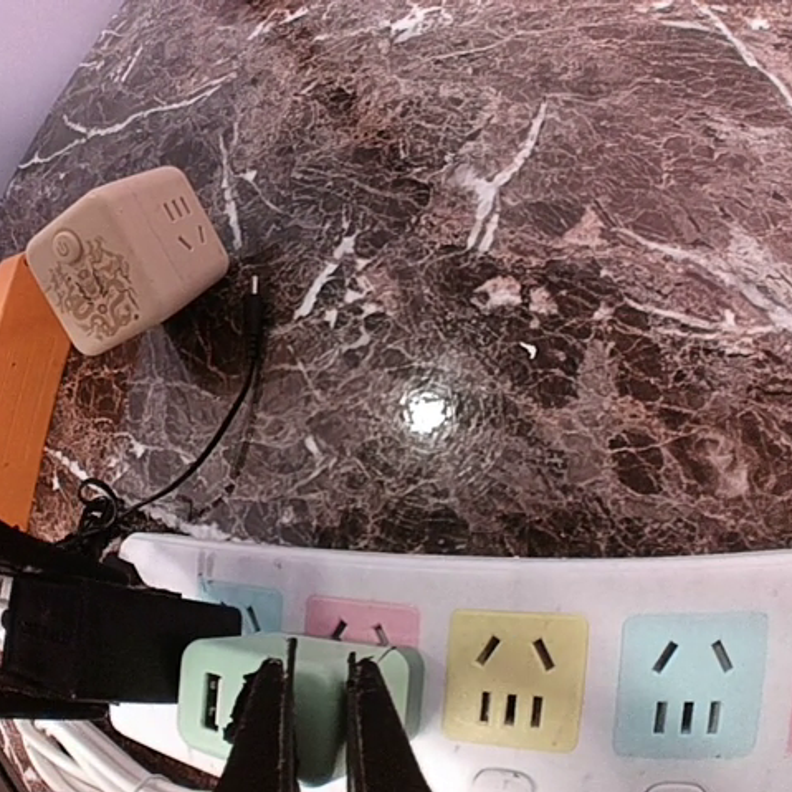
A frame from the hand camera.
> A helper must lay a rope straight from the camera to one object. Which requires the longest rope, the long white plastic power strip at (777, 586) or the plug at (134, 248)?
the plug
> If the gripper's shell got scuffed by the plug at (134, 248), which side, right or left in the camera's view, would the scuff most likely be on?
left
> If I tell someone to run a cable straight from the camera to one object, which needs more cable, the long white plastic power strip at (777, 586) or the plug at (134, 248)?
the plug
> If the arm must stay on the far side of the long white plastic power strip at (777, 586) from the plug at (134, 248), which side of the long white plastic power strip at (777, 586) should it be on, right or left?
right
> If the gripper closed right now aiming at the long white plastic power strip at (777, 586), on which side of the long white plastic power strip at (777, 586), from the camera's view, would the gripper close, right or left?
left
